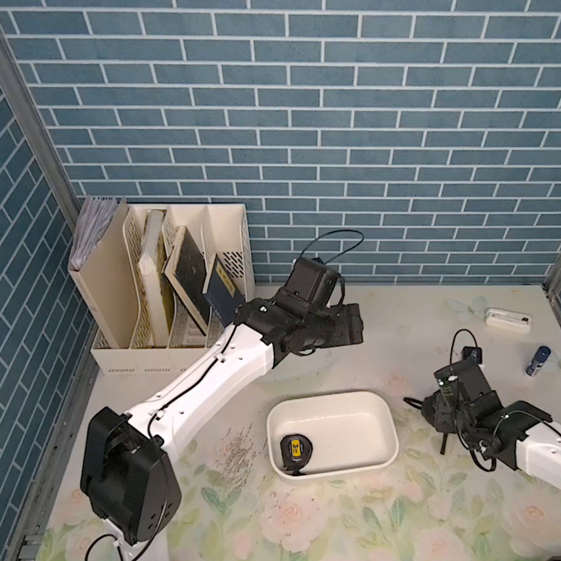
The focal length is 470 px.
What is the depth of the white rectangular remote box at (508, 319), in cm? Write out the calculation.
Real span ≈ 11.8 cm
Opposite edges: (484, 315), (532, 323)
Apparent span = √((532 − 484)² + (323 − 315)²) = 49 px
Distance = focal length × real span ÷ apparent span = 470 × 11.8 ÷ 49 = 113.2 cm
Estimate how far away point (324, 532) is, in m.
0.84
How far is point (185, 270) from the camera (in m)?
1.01
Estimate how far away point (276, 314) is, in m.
0.60
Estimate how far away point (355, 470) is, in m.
0.85
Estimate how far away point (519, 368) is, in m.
1.07
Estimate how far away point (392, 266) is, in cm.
122.9
